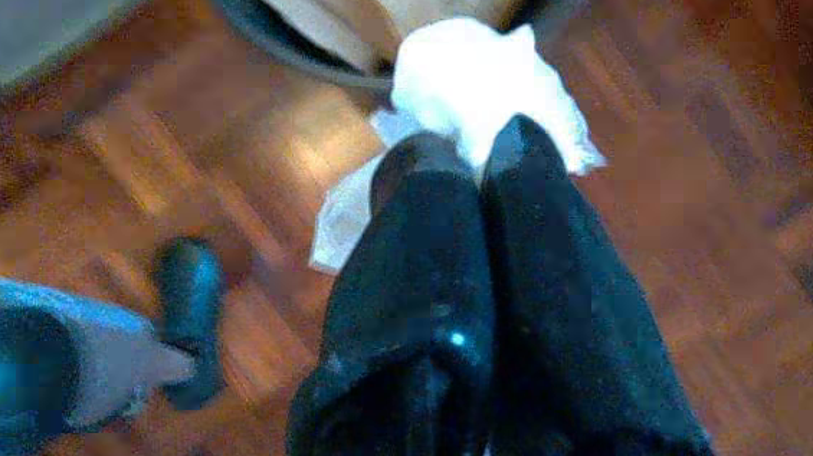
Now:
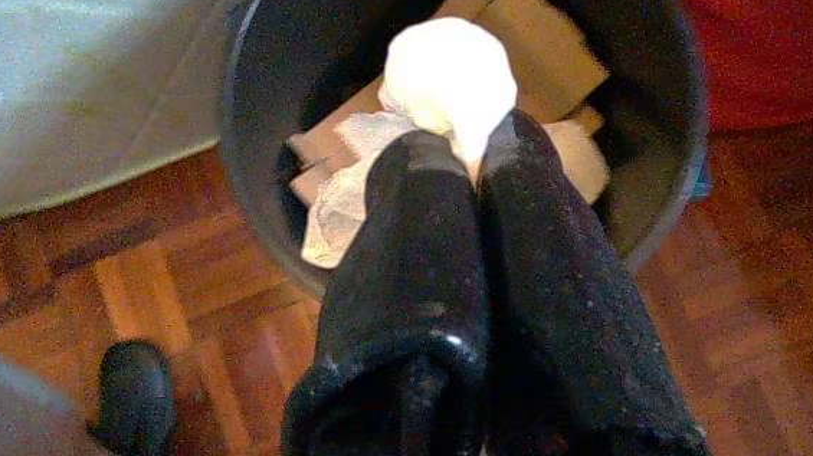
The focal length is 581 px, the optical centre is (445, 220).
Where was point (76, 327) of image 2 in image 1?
[89, 187]
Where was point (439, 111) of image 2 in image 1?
moved
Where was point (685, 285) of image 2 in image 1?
[629, 12]
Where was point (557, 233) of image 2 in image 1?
on the gripper
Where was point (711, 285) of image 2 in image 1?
[652, 7]
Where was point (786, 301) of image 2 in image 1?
[719, 5]
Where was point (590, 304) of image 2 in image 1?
on the gripper
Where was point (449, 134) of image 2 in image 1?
moved
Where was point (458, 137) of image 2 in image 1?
moved
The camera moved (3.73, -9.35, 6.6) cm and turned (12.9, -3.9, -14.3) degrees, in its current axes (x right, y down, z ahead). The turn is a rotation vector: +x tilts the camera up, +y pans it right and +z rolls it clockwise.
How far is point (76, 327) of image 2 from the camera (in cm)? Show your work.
In image 1: (89, 187)
Lens distortion: small
Corrected for the turn = (89, 187) rotated by (-12.9, 3.9, 14.3) degrees = (145, 237)
Parallax in y = 237 − 327 = -90 px
Pixels from centre = 237 − 220 = 17 px
Depth = (focal length × move down − pixels from centre × move ahead) ÷ parallax = (581 × (-9.35) − 17 × 6.6) ÷ (-90) = (-5432.35 − 112.2) ÷ (-90) = -5544.55 ÷ (-90) = 61.6 cm
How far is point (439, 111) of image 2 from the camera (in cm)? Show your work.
In image 1: it moved, so can't triangulate
Estimated depth ≈ 8.7 cm
